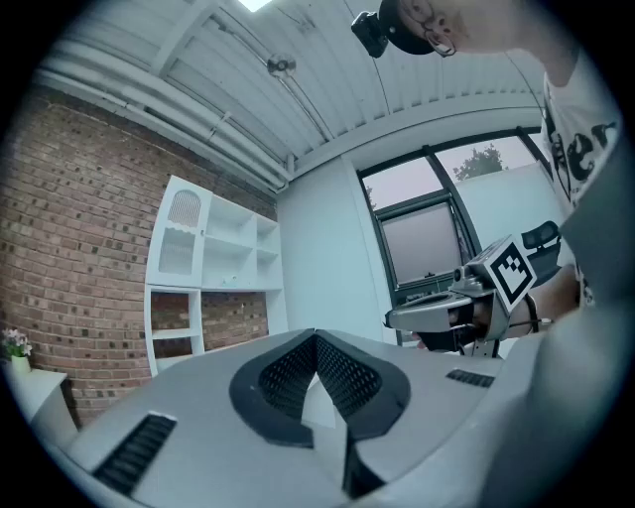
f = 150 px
Pixel (264, 297) sits 1.46 m from the camera.
From where the picture was taken, pixel (456, 266) is about 1.18 m away.
Relative to the camera, pixel (308, 262) sits at a depth of 1.54 m.
Measured from the camera, pixel (383, 236) is 1.50 m away.
The depth of pixel (329, 215) is 1.54 m.
The camera's distance to pixel (435, 334) comes out to 0.15 m.
In this image, the depth of pixel (383, 263) is roughly 1.31 m.
